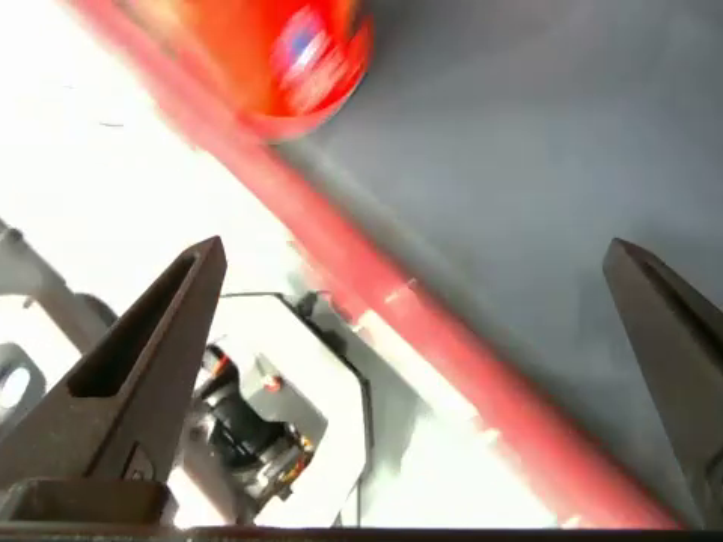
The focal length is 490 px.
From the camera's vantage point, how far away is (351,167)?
19.2 cm

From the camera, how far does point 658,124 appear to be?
6.94 inches

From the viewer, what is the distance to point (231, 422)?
0.904 m

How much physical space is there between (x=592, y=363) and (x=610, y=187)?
2.46 inches

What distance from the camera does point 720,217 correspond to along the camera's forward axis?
0.545 ft

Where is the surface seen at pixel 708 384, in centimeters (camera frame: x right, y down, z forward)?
(6.0, 2.0, 8.4)

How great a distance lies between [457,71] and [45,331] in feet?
1.049

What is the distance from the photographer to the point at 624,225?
17.1 centimetres

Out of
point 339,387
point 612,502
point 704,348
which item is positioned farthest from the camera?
point 339,387

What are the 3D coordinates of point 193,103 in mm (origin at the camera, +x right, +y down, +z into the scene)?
(-73, -73, 218)

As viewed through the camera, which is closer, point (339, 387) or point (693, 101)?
point (693, 101)

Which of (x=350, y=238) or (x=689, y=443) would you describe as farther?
(x=350, y=238)

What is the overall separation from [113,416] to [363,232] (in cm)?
12.2

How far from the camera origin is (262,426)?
2.953ft

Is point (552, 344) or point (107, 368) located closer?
point (107, 368)

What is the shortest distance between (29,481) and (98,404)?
1.5 cm

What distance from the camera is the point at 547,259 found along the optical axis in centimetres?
17.2

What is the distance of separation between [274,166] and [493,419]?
12.9 centimetres

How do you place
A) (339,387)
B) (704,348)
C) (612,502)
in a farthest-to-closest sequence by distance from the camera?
(339,387)
(612,502)
(704,348)

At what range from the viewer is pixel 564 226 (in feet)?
0.571

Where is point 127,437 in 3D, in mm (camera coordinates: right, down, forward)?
(-37, 27, 80)

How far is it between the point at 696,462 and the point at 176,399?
0.098m

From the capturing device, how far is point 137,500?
72mm
